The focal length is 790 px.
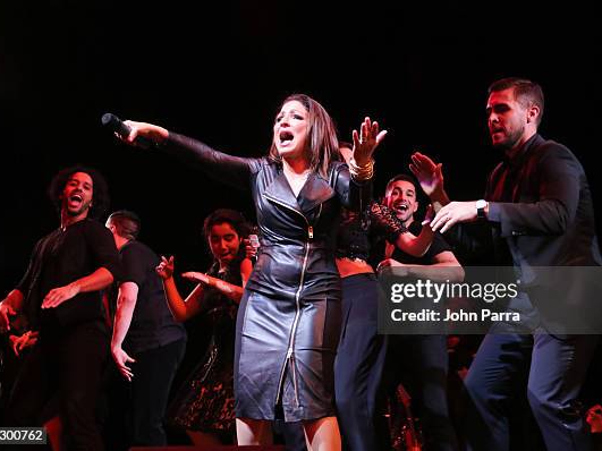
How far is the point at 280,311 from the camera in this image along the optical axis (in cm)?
300

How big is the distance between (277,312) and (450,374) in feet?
11.1

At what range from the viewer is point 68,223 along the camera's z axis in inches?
184

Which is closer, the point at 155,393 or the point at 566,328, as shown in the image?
the point at 566,328

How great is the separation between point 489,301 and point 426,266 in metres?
2.01

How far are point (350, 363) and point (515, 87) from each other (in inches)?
60.8

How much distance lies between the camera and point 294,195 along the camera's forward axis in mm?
3071

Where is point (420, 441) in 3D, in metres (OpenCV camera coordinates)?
(0.80, 1.46, 5.30)

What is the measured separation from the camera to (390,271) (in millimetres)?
4445

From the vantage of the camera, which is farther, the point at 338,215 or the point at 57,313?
the point at 57,313

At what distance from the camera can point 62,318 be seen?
4305 mm

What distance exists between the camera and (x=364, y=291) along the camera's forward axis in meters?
3.99

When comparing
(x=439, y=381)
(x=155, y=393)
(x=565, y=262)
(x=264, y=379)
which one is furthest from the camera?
(x=155, y=393)

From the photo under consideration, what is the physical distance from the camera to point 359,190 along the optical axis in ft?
9.59

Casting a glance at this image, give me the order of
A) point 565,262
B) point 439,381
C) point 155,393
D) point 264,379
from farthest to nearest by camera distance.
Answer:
1. point 155,393
2. point 439,381
3. point 565,262
4. point 264,379

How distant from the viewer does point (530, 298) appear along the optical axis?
11.4 ft

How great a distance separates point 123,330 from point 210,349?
1.93 ft

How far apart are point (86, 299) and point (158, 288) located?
1064 millimetres

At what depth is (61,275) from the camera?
4.43 metres

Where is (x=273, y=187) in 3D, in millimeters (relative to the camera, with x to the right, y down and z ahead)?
(-107, -150, 3112)

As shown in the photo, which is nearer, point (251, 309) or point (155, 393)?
point (251, 309)

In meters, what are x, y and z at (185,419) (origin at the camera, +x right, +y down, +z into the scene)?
(-0.66, 1.11, 4.49)

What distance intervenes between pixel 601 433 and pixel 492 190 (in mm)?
2822
